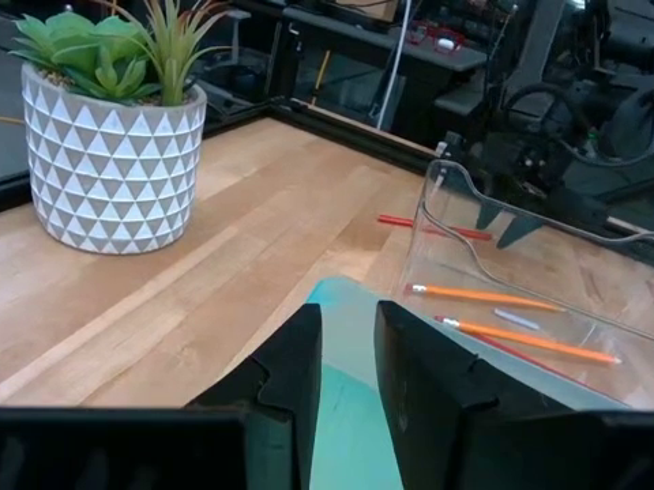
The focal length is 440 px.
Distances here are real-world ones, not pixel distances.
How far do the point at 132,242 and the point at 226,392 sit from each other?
314 mm

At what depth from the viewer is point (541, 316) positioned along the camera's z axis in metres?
0.45

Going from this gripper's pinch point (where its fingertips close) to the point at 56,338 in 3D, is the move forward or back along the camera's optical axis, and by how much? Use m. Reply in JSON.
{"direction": "forward", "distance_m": 0.155}

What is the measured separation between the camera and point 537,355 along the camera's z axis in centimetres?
39.1

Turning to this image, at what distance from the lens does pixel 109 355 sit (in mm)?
266

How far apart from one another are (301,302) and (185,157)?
0.483ft

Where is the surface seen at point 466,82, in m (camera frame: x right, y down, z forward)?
(0.320, -0.375, 1.031)

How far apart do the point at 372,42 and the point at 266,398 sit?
3.545ft

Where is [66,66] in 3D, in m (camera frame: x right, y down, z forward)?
(-0.176, -0.121, 0.288)

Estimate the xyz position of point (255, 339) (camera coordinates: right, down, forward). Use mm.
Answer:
(-51, 68, 312)

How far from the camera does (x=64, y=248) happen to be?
335mm

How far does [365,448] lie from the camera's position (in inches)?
10.39

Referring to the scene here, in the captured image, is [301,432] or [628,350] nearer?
[301,432]

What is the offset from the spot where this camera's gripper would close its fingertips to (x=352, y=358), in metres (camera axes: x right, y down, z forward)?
(0.013, 0.063, 0.214)

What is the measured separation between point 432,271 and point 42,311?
0.35m

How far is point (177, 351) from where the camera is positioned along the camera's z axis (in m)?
0.28

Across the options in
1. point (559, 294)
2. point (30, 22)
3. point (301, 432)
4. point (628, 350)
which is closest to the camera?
point (301, 432)

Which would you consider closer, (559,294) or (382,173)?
(559,294)

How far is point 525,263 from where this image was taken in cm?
54.4

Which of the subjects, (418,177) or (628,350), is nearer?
(628,350)

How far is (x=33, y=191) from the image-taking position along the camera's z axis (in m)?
0.33

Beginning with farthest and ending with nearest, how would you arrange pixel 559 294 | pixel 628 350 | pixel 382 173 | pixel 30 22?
pixel 382 173
pixel 559 294
pixel 628 350
pixel 30 22

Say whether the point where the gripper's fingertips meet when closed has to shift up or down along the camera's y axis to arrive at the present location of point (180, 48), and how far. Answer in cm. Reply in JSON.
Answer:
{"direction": "up", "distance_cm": 16.1}

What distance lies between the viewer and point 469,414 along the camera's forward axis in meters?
0.06

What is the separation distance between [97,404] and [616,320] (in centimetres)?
50.3

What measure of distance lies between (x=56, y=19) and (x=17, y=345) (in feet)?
0.74

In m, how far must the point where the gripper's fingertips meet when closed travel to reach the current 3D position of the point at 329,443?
0.18
